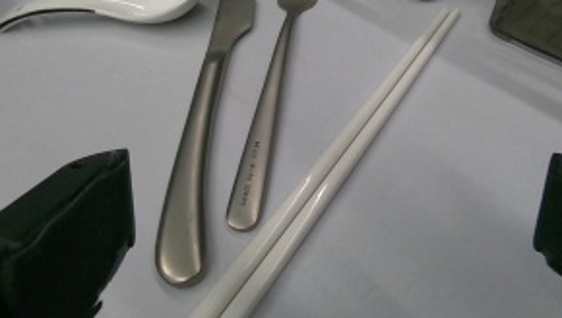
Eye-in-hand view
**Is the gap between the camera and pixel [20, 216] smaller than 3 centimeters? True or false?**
False.

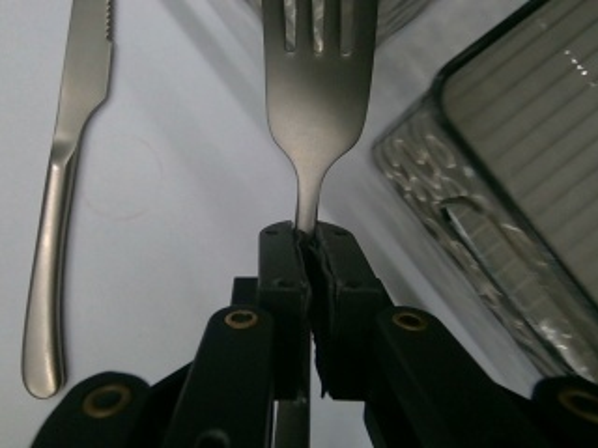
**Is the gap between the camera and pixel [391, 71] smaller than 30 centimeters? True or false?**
True.

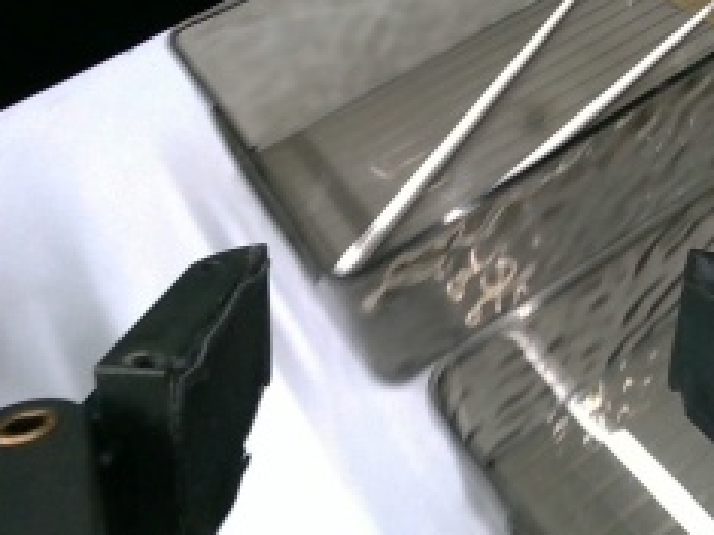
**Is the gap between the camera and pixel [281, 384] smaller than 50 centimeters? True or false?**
True.

